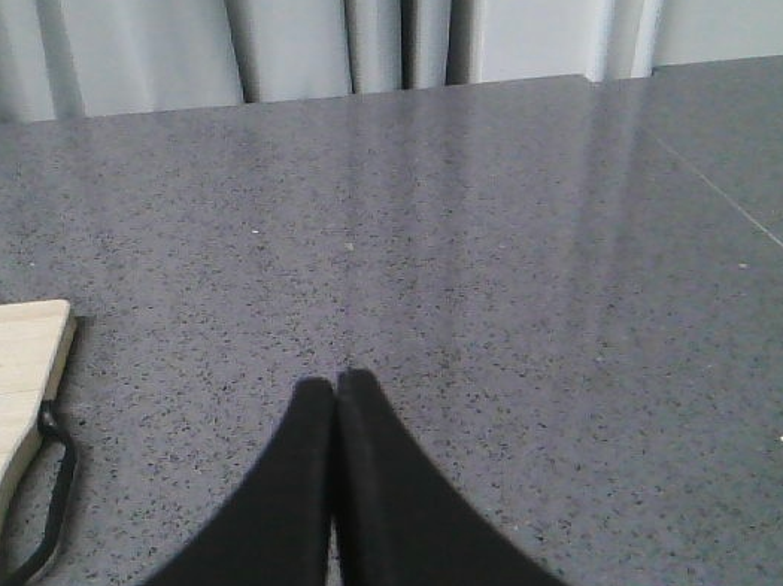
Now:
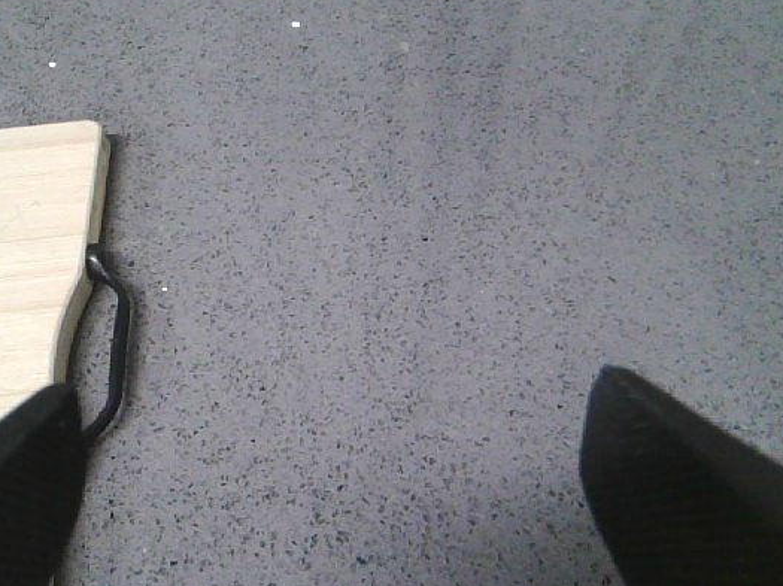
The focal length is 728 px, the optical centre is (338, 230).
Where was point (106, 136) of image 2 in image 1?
[74, 316]
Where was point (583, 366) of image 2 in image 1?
[520, 501]
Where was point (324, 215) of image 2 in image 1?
[272, 376]
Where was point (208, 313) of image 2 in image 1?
[153, 465]
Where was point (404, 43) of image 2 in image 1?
[349, 244]
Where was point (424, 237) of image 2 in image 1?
hidden
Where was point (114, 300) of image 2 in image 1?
[61, 455]
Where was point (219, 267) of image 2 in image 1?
[169, 424]
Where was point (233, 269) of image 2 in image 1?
[182, 424]
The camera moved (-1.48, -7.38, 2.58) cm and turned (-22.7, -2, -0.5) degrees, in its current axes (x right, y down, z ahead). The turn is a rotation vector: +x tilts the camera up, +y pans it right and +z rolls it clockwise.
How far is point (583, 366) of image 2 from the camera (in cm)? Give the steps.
In image 1: (520, 501)
Lens distortion: small
Without the rotation = (520, 501) rotated by (22.7, 2, 0.5) degrees = (534, 204)
Parallax in y = 204 − 366 = -162 px
Pixels from centre = 204 − 230 = -26 px
Depth = (focal length × move down − pixels from centre × move ahead) / parallax = (728 × (-7.38) − (-26) × 2.58) / (-162) = (-5372.64 − (-67.08)) / (-162) = -5305.56 / (-162) = 32.8 cm
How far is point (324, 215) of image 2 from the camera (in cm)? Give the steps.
In image 1: (272, 376)
Lens distortion: small
Without the rotation = (272, 376) rotated by (22.7, 2, 0.5) degrees = (298, 83)
Parallax in y = 83 − 215 = -132 px
Pixels from centre = 83 − 230 = -147 px
Depth = (focal length × move down − pixels from centre × move ahead) / parallax = (728 × (-7.38) − (-147) × 2.58) / (-132) = (-5372.64 − (-379.26)) / (-132) = -4993.38 / (-132) = 37.8 cm
